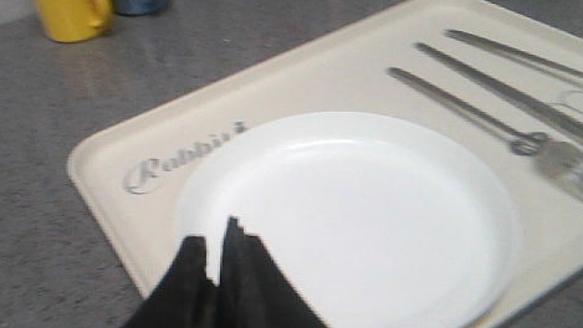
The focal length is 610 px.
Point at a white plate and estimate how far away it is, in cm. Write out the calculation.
Pixel: (385, 223)
Endpoints: (216, 150), (500, 294)
Size in the image = sqrt((500 - 216)^2 + (294 - 150)^2) = 318 px
Actual size: about 18.5 cm
Depth = focal length * actual size / size in the image = 610 * 18.5 / 318 = 35.5 cm
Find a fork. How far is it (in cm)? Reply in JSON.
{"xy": [562, 162], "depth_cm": 36.7}
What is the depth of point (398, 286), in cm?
31.8
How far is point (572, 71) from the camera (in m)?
0.44
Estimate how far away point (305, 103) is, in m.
0.47
